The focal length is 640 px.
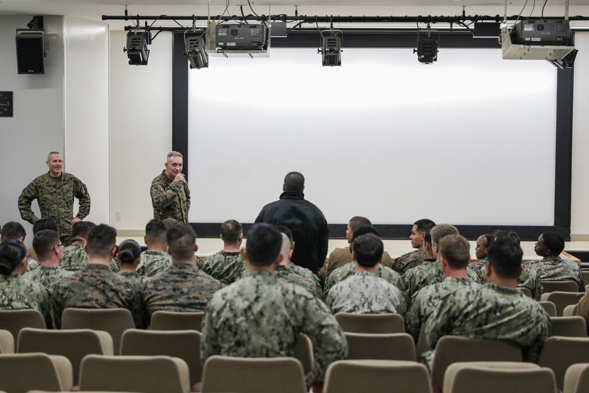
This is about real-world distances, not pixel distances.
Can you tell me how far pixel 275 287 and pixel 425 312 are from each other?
1.19 metres

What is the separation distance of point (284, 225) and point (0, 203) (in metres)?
4.84

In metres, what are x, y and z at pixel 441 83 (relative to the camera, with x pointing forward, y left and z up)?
(9.65, -2.22, 1.71)

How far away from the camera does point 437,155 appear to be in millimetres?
9703

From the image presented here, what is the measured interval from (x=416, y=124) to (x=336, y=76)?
4.66ft

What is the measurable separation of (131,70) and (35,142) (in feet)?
7.38

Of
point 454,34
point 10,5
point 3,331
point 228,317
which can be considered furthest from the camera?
point 454,34

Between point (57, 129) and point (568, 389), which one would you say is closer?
point (568, 389)

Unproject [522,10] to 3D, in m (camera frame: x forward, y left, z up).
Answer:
(7.24, -2.58, 2.11)

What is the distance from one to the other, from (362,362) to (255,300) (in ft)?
1.51

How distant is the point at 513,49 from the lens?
640 centimetres

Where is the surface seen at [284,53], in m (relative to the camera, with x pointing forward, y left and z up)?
(9.64, 0.15, 2.16)

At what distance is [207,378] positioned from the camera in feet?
7.45

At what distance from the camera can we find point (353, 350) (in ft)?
9.18

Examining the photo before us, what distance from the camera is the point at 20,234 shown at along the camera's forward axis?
5176mm

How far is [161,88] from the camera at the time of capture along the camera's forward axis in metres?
9.73

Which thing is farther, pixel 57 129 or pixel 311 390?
pixel 57 129

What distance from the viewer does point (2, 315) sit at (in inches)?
124

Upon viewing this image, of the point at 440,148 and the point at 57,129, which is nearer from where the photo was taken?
the point at 57,129

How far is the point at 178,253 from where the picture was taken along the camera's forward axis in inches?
133

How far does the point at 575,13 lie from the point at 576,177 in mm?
2690

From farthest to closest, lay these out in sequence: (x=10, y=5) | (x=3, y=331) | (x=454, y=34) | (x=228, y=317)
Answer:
(x=454, y=34)
(x=10, y=5)
(x=3, y=331)
(x=228, y=317)

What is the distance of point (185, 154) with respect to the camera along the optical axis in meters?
9.69
